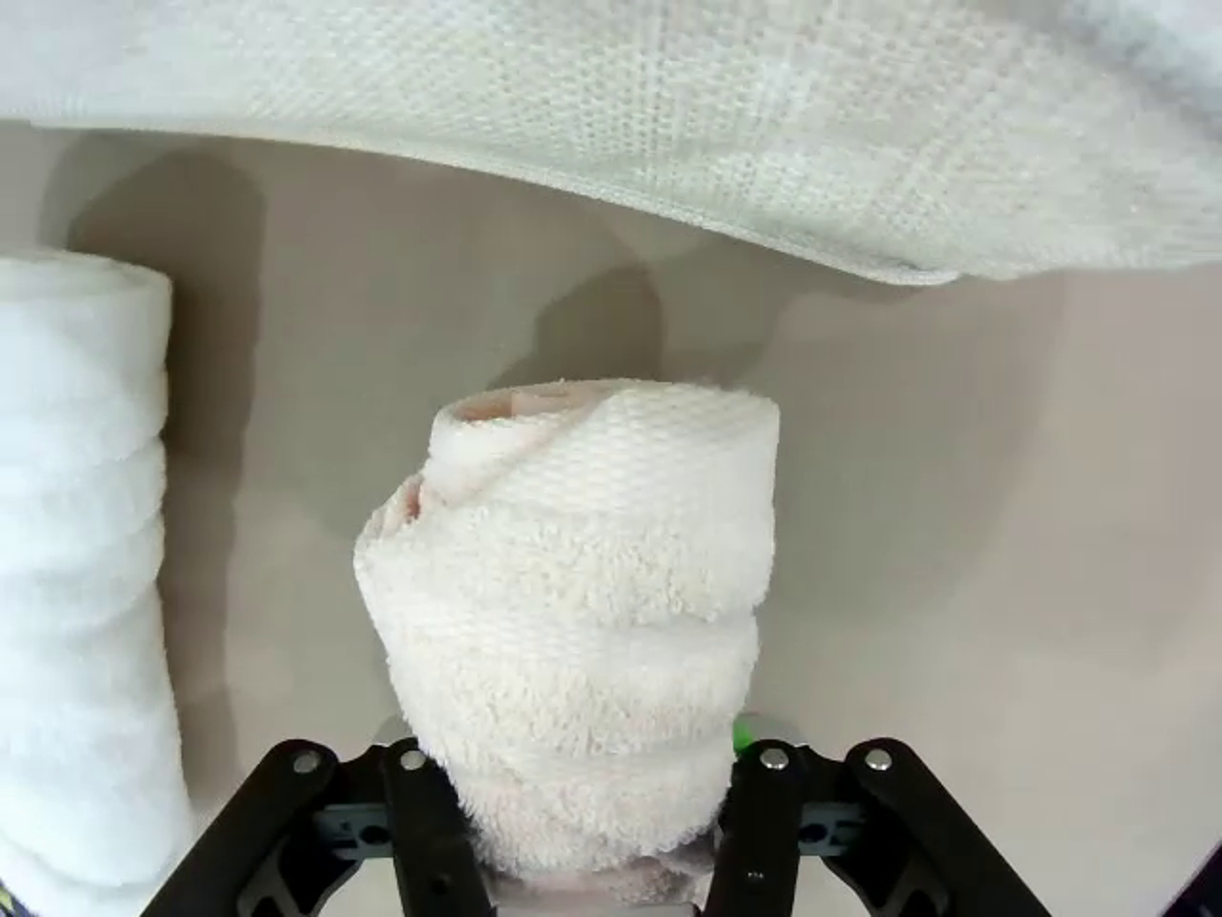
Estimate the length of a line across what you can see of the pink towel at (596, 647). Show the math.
Physical size ~ 5.9 cm
Opposite edges: (381, 640), (757, 653)
Size in pixels = sqrt((757 - 381)**2 + (653 - 640)**2) = 376 px
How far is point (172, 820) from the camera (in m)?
0.17
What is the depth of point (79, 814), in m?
0.13
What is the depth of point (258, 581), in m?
0.18
